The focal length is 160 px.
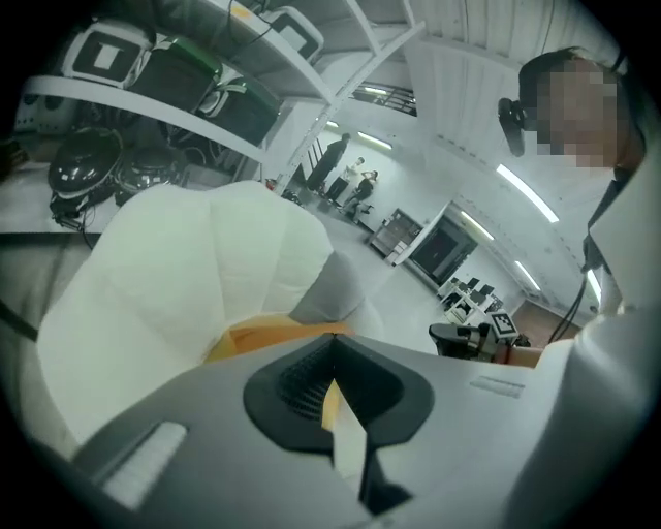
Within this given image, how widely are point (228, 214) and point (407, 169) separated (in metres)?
4.78

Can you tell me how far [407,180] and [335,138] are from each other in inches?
111.34

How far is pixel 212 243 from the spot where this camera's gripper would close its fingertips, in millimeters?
319

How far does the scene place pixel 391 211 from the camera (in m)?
4.00

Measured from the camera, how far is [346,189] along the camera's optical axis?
4.54 meters

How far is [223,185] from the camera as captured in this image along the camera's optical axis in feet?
3.32

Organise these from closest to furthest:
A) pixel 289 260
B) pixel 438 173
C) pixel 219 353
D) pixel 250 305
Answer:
pixel 219 353 < pixel 250 305 < pixel 289 260 < pixel 438 173

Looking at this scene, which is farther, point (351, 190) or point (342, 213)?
point (351, 190)

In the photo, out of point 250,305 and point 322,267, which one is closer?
point 250,305

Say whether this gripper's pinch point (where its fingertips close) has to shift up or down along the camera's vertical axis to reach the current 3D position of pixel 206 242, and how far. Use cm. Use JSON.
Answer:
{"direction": "up", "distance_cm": 8.8}

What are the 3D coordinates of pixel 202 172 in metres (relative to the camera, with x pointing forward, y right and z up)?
(0.841, -0.938, 0.634)

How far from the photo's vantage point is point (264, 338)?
0.29 m

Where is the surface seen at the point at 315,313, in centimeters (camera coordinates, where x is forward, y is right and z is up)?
(54.4, -6.3, -19.5)

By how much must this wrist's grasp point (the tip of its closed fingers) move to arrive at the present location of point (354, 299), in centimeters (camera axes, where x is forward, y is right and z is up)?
(51.1, 8.1, -10.8)

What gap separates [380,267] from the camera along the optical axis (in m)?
3.16

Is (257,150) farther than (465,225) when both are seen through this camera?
No

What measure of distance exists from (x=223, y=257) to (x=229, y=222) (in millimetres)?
80

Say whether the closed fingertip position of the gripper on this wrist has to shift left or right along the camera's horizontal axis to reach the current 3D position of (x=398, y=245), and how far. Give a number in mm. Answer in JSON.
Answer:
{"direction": "right", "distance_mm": 1635}

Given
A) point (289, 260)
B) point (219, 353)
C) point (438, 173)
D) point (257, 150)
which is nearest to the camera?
point (219, 353)

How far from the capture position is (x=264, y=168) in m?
0.96

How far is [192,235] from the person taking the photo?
0.754 ft

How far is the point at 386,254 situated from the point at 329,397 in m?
4.00

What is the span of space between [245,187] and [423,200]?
4396 millimetres

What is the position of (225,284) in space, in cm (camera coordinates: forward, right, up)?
(32.4, -25.4, -5.9)

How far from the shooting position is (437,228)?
463.6cm

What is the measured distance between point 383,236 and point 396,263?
82.7 cm

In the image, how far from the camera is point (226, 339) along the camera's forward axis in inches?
11.62
